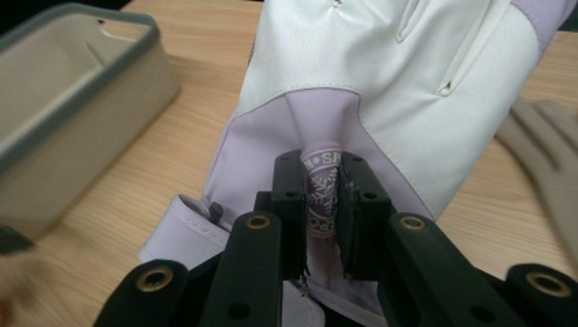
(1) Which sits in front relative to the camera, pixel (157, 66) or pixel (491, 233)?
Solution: Pixel (491, 233).
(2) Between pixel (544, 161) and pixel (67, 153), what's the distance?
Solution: 41.8 cm.
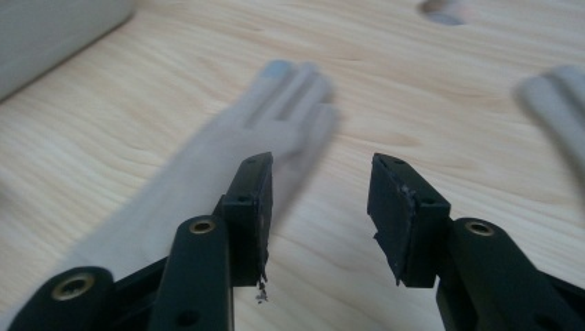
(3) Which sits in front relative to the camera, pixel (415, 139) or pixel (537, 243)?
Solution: Pixel (537, 243).
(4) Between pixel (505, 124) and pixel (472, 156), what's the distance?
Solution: 3.9 cm.
